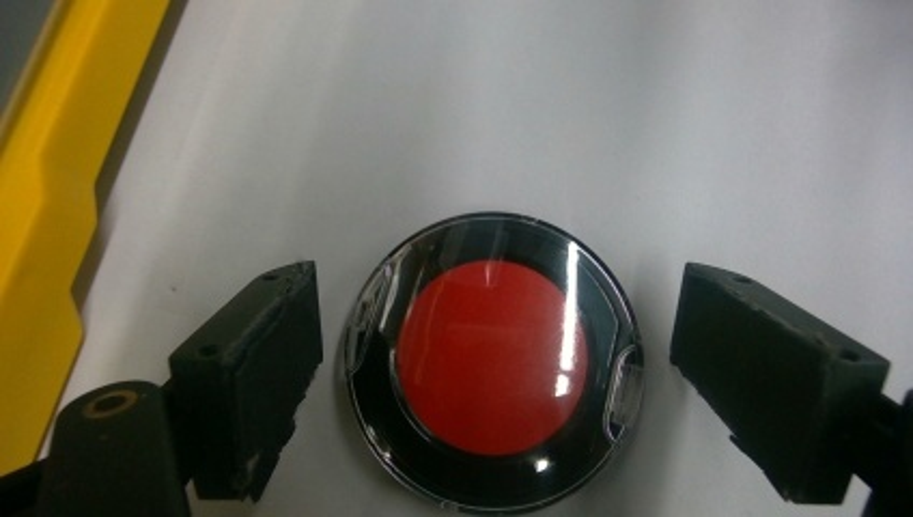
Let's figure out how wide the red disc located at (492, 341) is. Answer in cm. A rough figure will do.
4 cm.
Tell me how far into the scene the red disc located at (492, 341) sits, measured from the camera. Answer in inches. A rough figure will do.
4 in.
